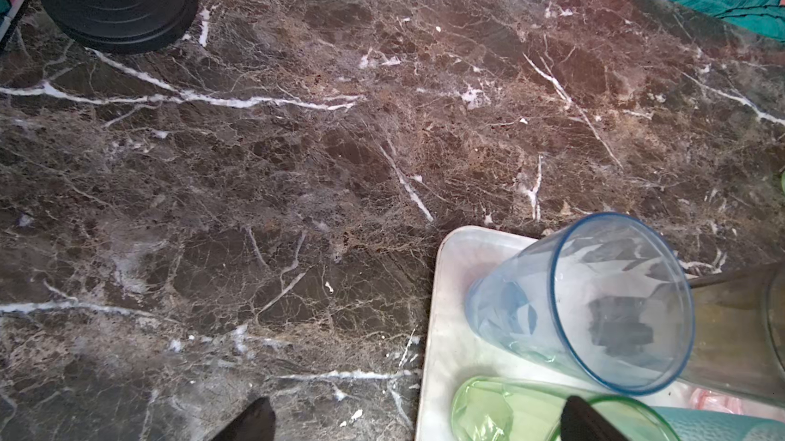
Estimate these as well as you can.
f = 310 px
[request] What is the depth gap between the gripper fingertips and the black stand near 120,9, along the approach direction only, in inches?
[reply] 9.8 in
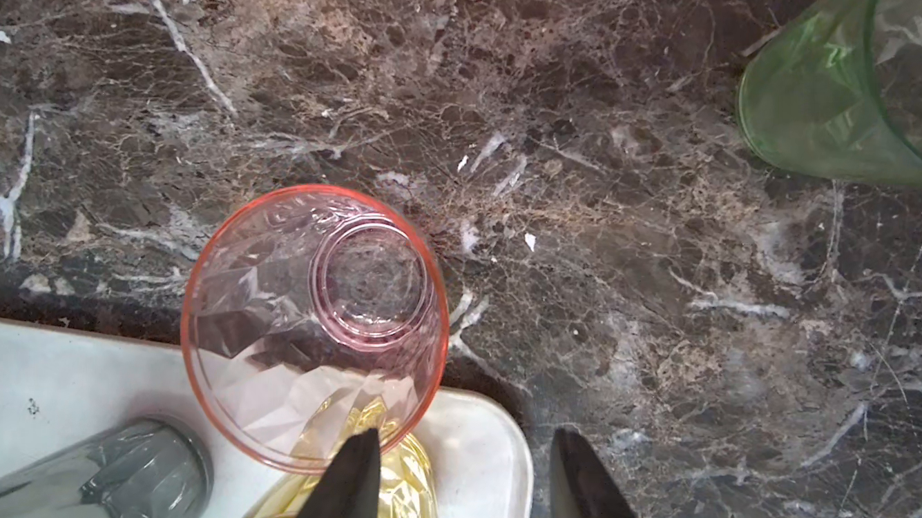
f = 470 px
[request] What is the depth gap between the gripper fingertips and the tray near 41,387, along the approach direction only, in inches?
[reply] 4.1 in
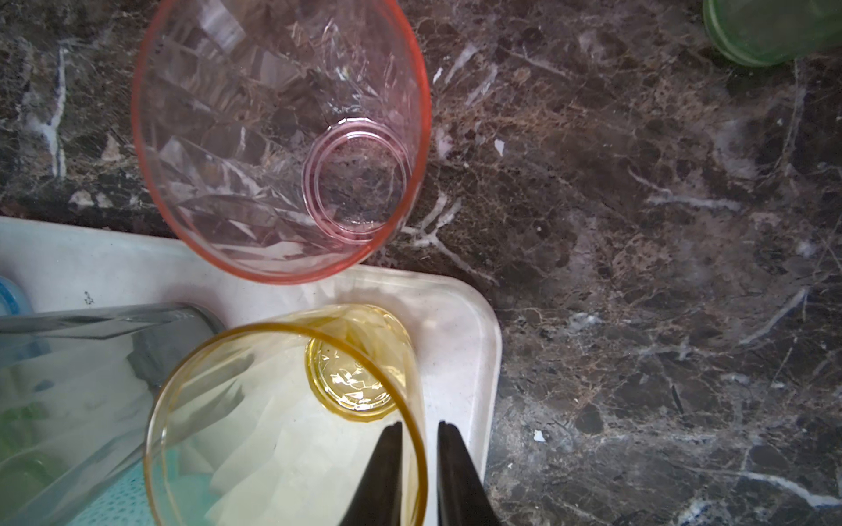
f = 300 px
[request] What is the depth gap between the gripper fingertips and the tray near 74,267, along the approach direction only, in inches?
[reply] 3.9 in
